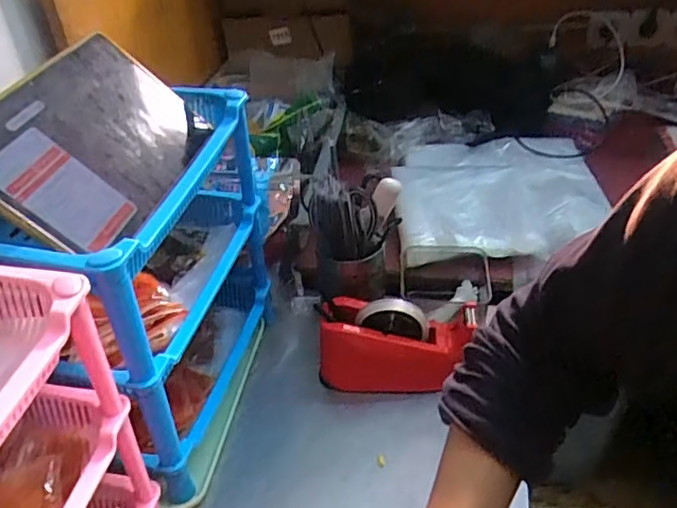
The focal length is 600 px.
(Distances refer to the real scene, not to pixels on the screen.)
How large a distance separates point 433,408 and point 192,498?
0.956 feet

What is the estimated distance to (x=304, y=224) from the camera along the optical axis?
2.748 ft

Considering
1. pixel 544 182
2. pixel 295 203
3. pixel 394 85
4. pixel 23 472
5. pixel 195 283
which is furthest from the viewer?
pixel 394 85

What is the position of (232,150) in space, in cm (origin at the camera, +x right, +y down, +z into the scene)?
(-13.1, -12.8, 74.1)

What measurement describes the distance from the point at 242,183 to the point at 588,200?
0.540 meters

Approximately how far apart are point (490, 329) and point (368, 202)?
35.8 centimetres

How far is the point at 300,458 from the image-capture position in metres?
0.696

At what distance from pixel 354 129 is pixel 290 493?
66.2cm

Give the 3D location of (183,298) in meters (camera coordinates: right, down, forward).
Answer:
(-0.178, 0.051, 0.690)

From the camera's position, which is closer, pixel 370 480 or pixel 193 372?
pixel 370 480

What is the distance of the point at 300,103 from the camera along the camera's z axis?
101.8cm

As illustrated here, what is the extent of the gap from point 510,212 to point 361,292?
11.75 inches

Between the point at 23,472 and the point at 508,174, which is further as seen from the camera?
the point at 508,174

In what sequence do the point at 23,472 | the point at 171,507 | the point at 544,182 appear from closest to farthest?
1. the point at 23,472
2. the point at 171,507
3. the point at 544,182

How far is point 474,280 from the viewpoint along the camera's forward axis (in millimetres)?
868

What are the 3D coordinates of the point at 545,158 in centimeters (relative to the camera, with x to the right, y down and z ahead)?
(36.0, -16.5, 104.5)

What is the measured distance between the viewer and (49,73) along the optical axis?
1.853ft

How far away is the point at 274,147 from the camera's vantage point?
3.287ft

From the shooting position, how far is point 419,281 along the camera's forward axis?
34.36 inches

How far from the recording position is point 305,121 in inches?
40.10

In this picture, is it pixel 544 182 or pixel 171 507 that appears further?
pixel 544 182

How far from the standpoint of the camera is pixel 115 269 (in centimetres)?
44.6

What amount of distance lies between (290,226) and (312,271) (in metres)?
0.107
